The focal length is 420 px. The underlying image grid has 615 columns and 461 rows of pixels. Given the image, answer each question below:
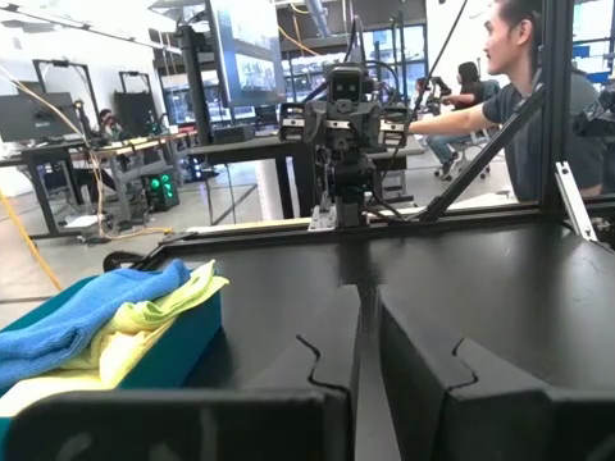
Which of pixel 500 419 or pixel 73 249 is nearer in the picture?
pixel 500 419

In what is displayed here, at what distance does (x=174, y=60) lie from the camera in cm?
499.7

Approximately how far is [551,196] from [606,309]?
0.34 m

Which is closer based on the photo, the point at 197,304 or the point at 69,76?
the point at 197,304

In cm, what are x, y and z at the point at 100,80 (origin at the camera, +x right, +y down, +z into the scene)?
(-238.9, -174.2, 491.7)

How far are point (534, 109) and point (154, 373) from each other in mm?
687

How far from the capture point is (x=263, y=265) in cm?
69.4

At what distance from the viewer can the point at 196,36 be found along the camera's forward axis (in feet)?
4.07

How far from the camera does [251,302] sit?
0.57 meters

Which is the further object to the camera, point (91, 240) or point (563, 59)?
point (91, 240)

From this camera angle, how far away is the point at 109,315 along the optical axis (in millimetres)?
355

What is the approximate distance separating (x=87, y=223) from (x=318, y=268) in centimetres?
437.7

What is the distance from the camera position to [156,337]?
0.35 meters

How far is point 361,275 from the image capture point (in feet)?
1.98

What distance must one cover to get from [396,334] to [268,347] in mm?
395

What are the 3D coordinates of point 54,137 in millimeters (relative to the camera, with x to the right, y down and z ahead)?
(-2595, -954, 4383)

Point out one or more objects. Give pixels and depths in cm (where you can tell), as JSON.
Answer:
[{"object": "blue towel", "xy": [83, 320], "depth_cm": 34.3}, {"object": "person", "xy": [515, 49]}]

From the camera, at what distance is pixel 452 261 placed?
1.978 feet
